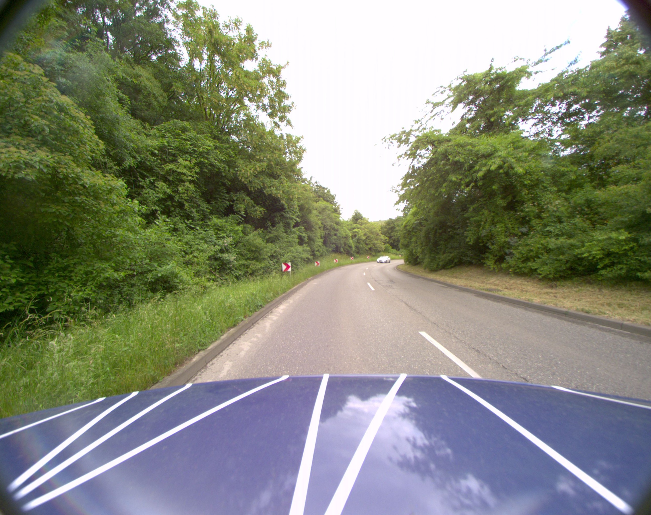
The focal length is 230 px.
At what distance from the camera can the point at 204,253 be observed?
27.9ft

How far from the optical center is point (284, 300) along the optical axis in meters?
8.61

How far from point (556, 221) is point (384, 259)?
4014 cm

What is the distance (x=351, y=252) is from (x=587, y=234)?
38.9 meters

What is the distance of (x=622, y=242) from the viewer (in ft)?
18.6

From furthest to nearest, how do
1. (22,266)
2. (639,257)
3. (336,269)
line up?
(336,269)
(639,257)
(22,266)

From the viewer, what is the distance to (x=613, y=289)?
6.29 meters

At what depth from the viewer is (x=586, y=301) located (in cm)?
646

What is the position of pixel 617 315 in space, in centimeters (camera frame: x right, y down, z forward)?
(654, 124, 514)

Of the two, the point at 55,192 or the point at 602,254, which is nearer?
the point at 55,192

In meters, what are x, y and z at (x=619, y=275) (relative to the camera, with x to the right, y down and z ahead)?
(7.61, 0.42, 5.95)

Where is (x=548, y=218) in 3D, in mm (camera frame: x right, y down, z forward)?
(8225, -1535, 8488)

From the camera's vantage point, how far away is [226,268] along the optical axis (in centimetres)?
966

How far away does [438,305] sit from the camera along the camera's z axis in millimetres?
7358

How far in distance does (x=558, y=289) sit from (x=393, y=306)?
5356 mm

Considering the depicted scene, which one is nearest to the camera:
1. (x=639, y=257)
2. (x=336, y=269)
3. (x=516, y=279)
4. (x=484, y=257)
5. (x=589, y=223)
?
(x=639, y=257)

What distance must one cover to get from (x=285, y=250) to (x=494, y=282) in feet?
36.8

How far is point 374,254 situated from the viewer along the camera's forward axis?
57250 mm

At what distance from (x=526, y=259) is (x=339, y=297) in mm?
7538

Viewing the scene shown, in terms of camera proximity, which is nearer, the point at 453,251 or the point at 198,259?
the point at 198,259

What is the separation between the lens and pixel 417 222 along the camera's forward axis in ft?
61.9

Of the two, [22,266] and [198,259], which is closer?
[22,266]

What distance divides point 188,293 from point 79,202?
177 inches
